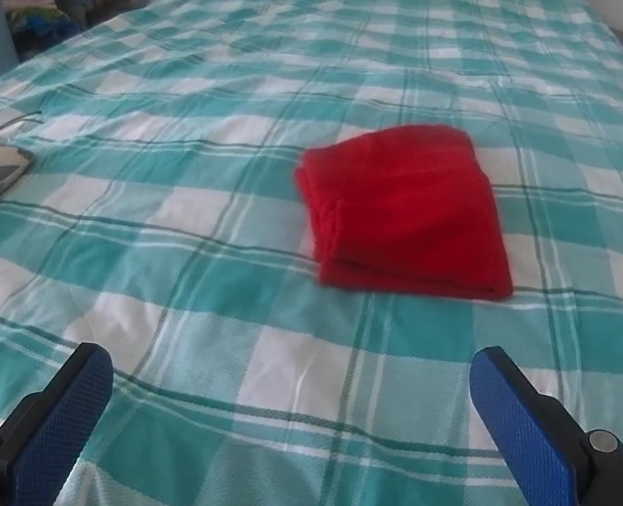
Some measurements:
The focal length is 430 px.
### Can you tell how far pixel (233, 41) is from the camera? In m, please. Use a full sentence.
Looking through the camera, pixel (233, 41) is about 0.923m away.

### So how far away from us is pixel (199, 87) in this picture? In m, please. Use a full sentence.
The picture puts pixel (199, 87) at a depth of 0.711m.

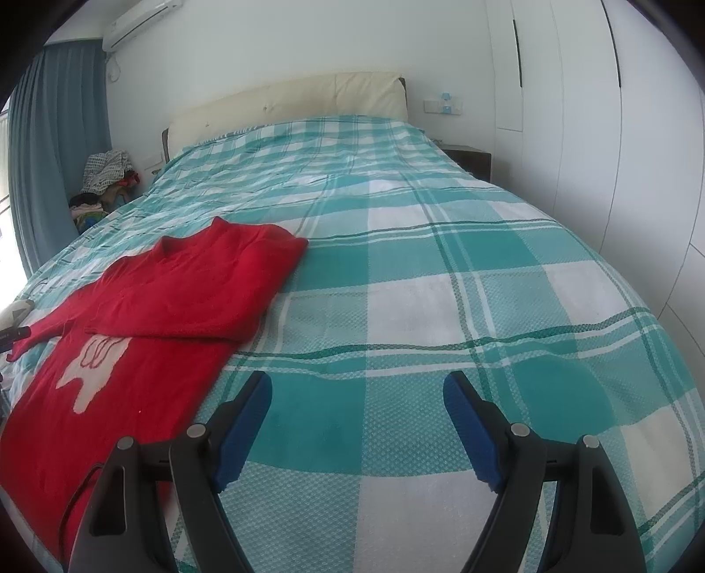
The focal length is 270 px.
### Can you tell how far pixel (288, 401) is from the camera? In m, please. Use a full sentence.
Looking through the camera, pixel (288, 401) is about 0.162m away.

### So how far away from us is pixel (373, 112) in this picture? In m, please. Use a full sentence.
The picture puts pixel (373, 112) at a depth of 1.286m.

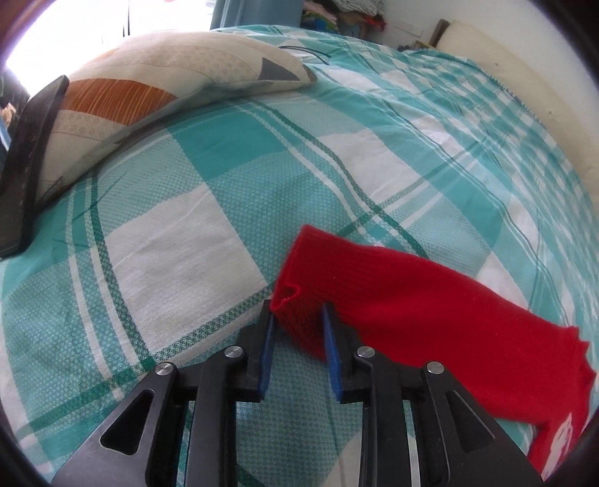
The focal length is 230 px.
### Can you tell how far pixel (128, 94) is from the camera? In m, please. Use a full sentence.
Looking through the camera, pixel (128, 94) is about 0.118m away.

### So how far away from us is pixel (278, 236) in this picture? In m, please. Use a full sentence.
The picture puts pixel (278, 236) at a depth of 0.126m.

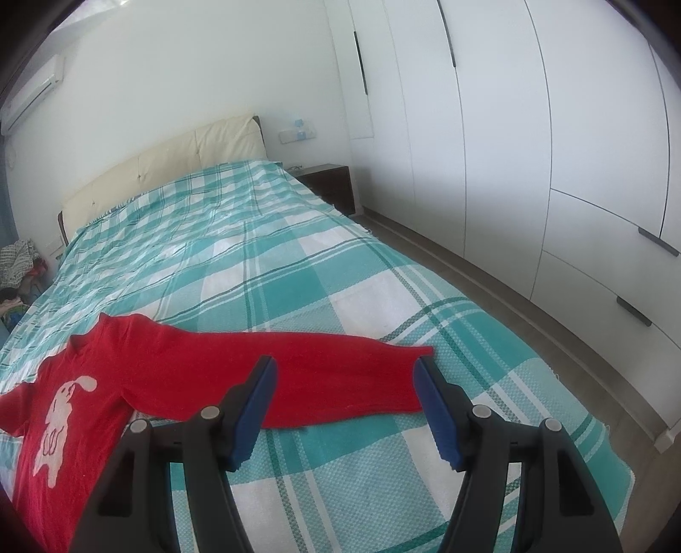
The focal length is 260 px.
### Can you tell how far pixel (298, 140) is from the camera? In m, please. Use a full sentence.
Looking through the camera, pixel (298, 140) is about 1.630m away.

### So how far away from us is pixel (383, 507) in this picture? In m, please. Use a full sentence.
The picture puts pixel (383, 507) at a depth of 0.123m.

